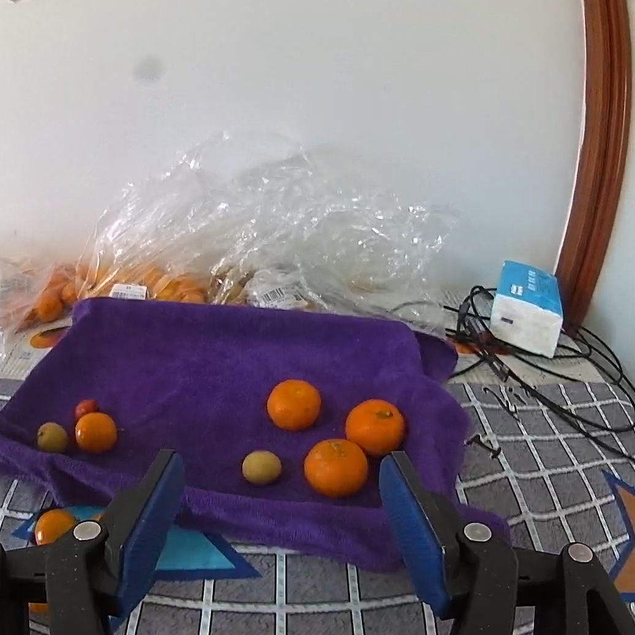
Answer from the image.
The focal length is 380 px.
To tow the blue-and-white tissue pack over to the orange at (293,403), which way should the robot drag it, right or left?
left
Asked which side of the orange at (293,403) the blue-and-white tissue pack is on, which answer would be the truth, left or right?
right
